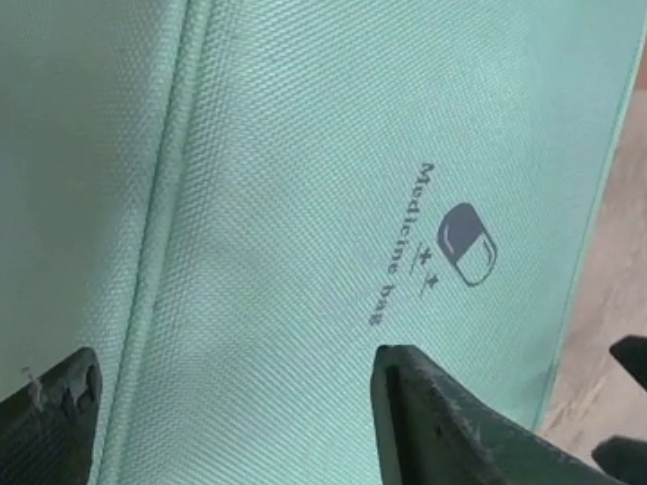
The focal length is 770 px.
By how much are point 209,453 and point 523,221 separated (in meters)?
0.141

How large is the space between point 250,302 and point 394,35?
77mm

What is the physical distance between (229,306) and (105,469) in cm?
4.8

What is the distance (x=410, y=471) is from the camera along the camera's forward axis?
0.131 meters

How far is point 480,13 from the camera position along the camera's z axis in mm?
220

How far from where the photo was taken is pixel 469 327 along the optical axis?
10.64 inches

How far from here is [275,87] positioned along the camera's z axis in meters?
0.175

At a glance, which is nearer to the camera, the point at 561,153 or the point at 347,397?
the point at 347,397

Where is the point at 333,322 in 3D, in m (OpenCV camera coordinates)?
(0.002, 0.022, 0.214)

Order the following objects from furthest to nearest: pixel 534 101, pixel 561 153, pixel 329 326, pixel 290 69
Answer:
pixel 561 153
pixel 534 101
pixel 329 326
pixel 290 69

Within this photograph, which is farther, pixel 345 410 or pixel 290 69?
pixel 345 410

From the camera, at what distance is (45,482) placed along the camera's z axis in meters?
0.113

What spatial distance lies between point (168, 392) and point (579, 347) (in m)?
0.499

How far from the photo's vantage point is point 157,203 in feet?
0.552

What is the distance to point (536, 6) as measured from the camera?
0.241 m

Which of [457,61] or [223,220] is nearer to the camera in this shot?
[223,220]

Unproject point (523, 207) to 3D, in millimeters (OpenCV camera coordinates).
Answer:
(70, -12, 273)

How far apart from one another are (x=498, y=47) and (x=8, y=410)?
17.8cm

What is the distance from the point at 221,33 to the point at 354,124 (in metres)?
0.046

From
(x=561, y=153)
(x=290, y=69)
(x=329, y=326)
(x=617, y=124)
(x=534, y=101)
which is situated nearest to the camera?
(x=290, y=69)

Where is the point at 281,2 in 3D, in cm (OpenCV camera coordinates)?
(-1.0, -5.3, 17.0)

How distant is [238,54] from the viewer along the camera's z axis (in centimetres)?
16.7

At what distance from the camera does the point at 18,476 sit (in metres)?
0.102
